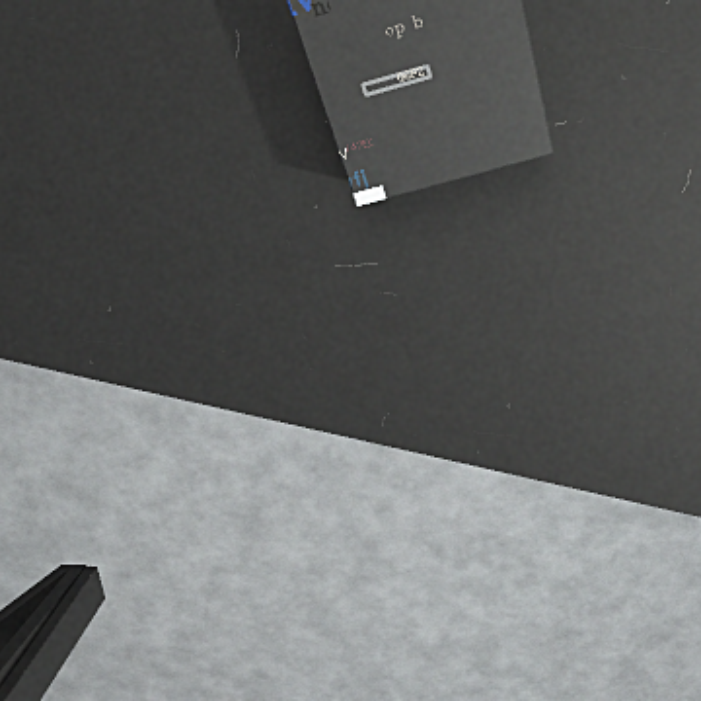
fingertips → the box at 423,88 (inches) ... 10
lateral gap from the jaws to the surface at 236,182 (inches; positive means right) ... -5
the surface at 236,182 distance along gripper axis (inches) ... 11
